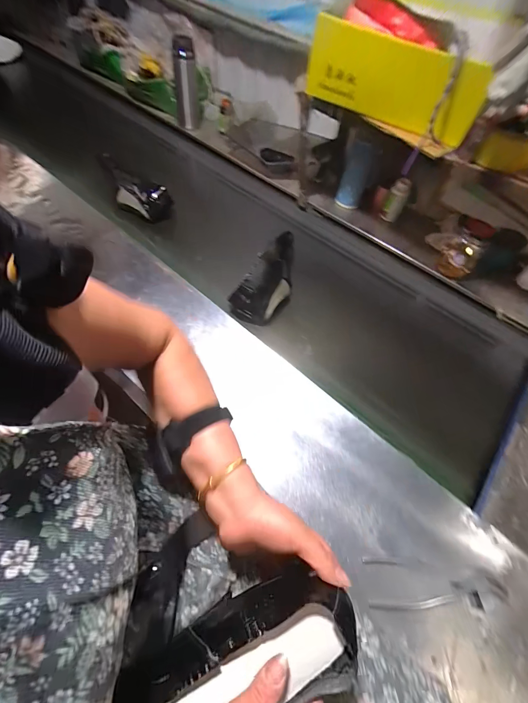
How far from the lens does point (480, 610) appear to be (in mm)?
404

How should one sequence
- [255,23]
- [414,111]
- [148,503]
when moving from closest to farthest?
[148,503] → [414,111] → [255,23]

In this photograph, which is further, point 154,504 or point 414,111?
point 414,111

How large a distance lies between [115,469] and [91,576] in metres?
0.066

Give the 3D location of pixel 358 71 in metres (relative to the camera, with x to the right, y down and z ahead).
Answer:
(0.181, -0.539, 0.586)

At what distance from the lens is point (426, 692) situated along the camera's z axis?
33.6 cm

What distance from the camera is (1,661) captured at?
0.480 ft

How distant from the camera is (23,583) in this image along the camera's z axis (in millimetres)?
154

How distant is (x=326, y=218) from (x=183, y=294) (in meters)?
0.512

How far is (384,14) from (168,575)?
3.028ft

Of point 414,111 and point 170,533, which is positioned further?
point 414,111

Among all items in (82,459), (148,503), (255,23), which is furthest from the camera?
(255,23)

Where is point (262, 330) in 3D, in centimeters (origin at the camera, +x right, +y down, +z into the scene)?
(-0.3, -4.6, 66.3)

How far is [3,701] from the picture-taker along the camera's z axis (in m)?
0.152

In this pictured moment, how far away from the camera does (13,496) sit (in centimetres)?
15.4

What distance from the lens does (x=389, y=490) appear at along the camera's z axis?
47.9 cm

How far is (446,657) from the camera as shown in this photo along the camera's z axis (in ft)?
1.251

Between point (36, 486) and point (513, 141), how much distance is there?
797 millimetres

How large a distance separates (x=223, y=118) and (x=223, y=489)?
119.1 centimetres

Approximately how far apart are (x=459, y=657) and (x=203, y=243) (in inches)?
47.45

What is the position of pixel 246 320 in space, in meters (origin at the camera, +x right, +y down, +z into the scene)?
(-0.038, -0.068, 0.664)

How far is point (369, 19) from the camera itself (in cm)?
52.5

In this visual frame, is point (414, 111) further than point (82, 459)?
Yes
